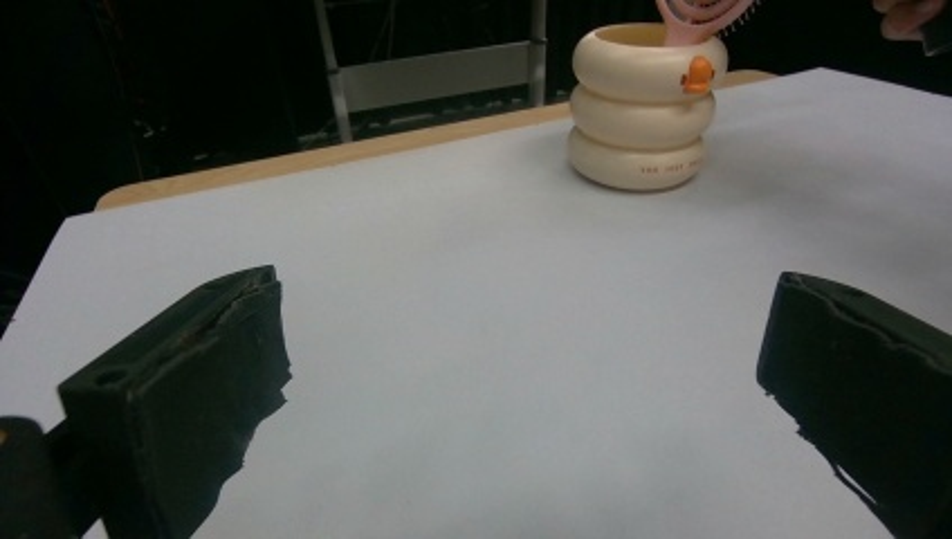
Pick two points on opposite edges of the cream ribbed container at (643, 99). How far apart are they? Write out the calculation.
Actual span ~ 9.0 cm
Opposite edges: (576, 91), (707, 123)
Apparent span = sqrt((707 - 576)**2 + (123 - 91)**2) = 135 px
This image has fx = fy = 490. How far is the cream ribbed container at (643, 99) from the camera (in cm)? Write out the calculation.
Distance from the camera = focal length * actual span / apparent span = 490 * 9.0 / 135 = 32.7 cm
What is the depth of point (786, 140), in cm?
42.0
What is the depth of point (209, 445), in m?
0.07
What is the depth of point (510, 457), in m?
0.19
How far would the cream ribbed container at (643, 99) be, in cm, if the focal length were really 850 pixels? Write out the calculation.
Distance from the camera = focal length * actual span / apparent span = 850 * 9.0 / 135 = 56.7 cm
